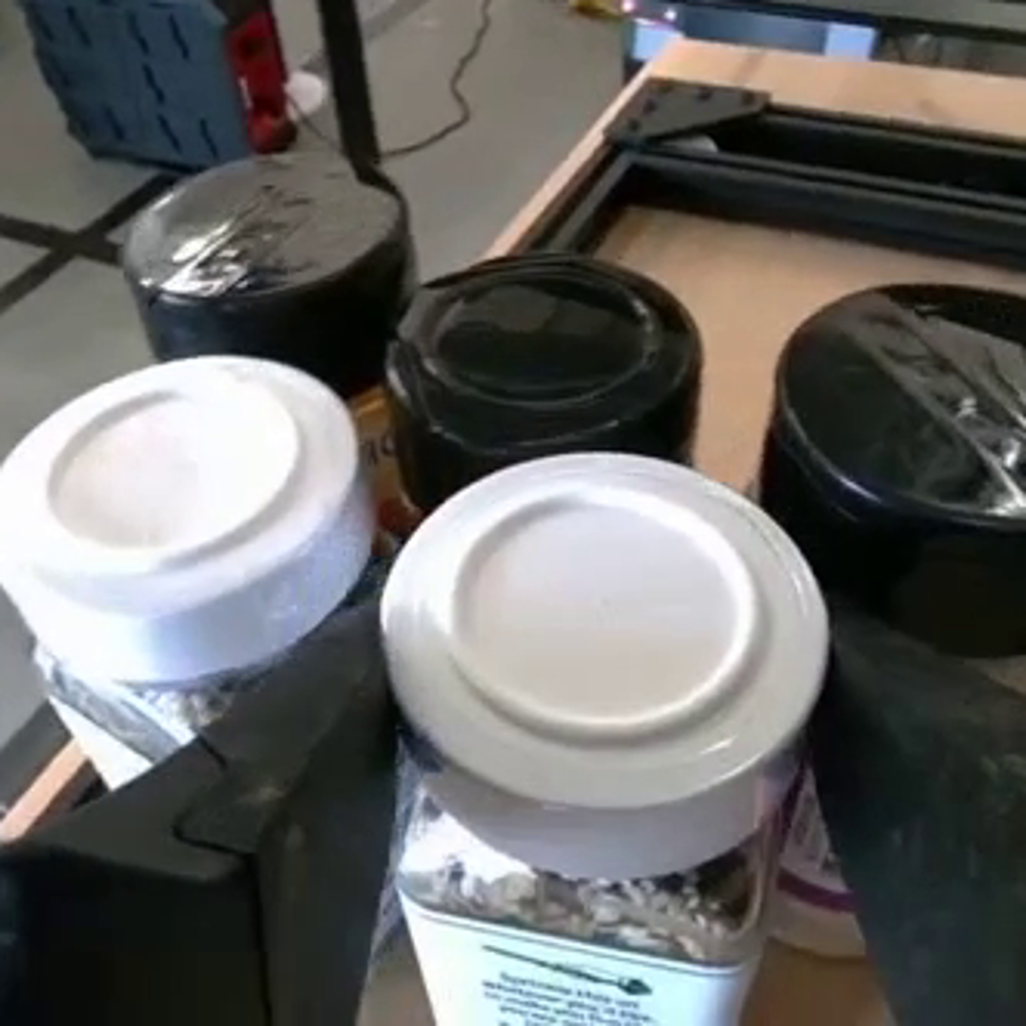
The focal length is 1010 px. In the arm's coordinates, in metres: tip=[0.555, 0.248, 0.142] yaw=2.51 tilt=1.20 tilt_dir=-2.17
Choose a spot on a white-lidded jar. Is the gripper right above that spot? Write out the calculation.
White-lidded jar: at (604, 690)
Where the gripper would land: (593, 652)
Gap right in the picture ≈ 0.000 m
Gap up in the picture ≈ -0.014 m
Picture right, in the arm's axes = (cos(yaw), sin(yaw)) = (cos(2.51), sin(2.51)) = (-0.807, 0.590)
Picture up, in the arm's axes = (-sin(yaw), cos(yaw)) = (-0.590, -0.807)
Move = gap right · picture right + gap up · picture up = 0.000 · (-0.807, 0.590) + (-0.014) · (-0.590, -0.807) = (0.008, 0.011) m
Target = tip + move = (0.555, 0.248) + (0.008, 0.011) = (0.563, 0.259) m
Length of the move = √(0.008² + 0.011²) = 0.014 m
Lined up (within 0.02 m)? 0.014 < 0.02, so yes
